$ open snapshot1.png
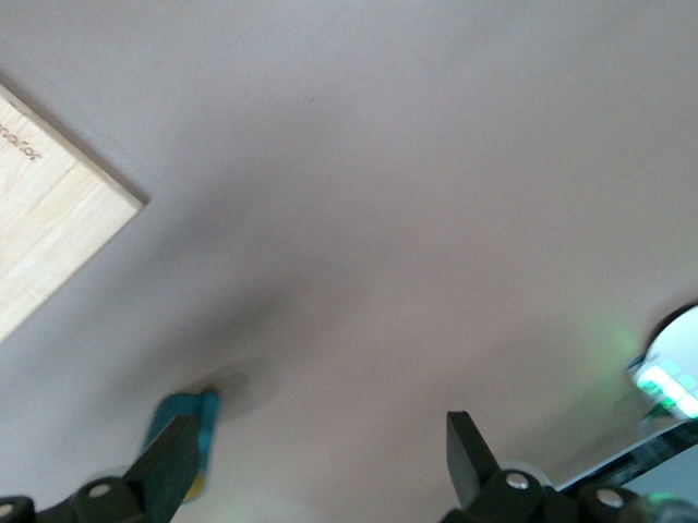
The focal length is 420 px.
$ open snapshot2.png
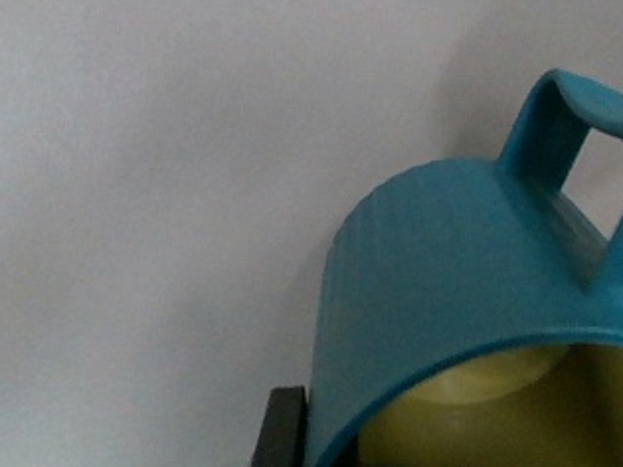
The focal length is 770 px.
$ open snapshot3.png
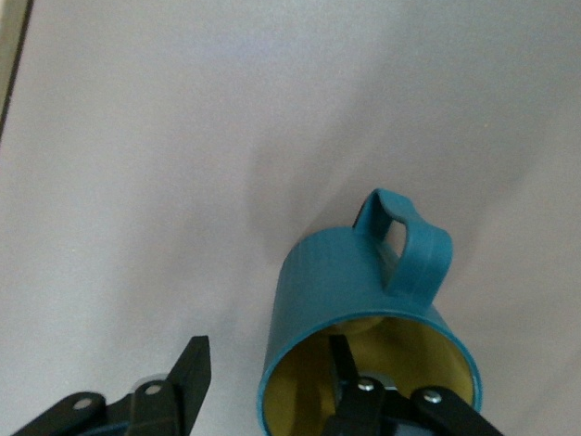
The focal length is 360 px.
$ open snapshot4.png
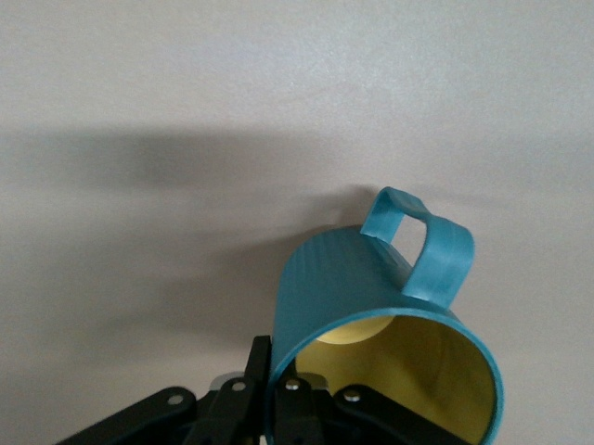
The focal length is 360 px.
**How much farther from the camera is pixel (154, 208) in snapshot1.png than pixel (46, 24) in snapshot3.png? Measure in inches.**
9.1

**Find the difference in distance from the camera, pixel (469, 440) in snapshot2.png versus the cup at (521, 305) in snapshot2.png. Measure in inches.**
3.4

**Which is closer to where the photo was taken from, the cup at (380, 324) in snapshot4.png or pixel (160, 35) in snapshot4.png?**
pixel (160, 35) in snapshot4.png

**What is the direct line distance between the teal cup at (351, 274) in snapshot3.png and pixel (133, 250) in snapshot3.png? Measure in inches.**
5.2

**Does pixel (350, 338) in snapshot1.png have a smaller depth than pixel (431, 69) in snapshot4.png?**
No

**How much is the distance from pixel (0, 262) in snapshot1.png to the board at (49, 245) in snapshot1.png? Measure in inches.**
1.9

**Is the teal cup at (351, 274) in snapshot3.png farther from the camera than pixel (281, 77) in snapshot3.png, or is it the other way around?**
pixel (281, 77) in snapshot3.png

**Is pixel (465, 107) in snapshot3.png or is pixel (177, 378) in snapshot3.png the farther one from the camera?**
pixel (465, 107) in snapshot3.png

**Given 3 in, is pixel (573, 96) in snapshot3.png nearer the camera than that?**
No

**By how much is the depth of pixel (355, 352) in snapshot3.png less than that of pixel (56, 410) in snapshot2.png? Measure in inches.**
4.9

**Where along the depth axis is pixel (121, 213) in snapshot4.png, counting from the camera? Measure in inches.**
7.7

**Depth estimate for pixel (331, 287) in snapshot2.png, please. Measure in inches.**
7.0

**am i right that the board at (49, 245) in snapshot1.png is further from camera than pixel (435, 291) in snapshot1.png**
No

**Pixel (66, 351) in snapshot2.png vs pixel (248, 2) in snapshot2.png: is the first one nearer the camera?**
No

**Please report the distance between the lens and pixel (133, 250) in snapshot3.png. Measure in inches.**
8.1

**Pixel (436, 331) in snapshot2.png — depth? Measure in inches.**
4.8

